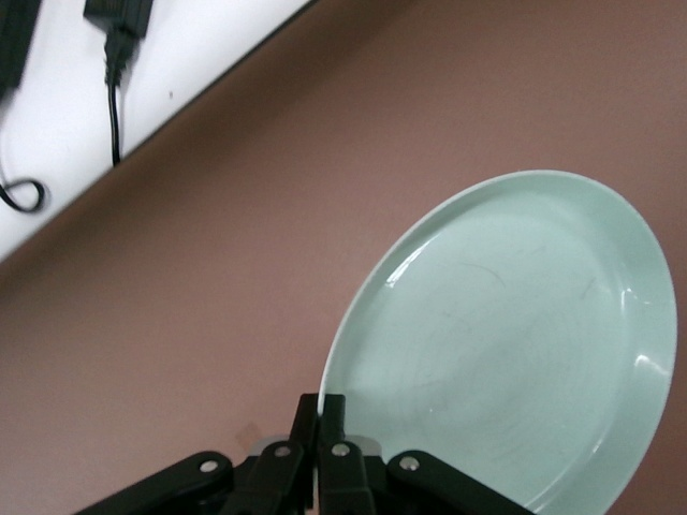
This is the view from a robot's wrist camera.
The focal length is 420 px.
Question: Where in the image can you see a green plate? Not visible? Then just say "absent".
Answer: [515, 343]

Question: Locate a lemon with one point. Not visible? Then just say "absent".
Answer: absent

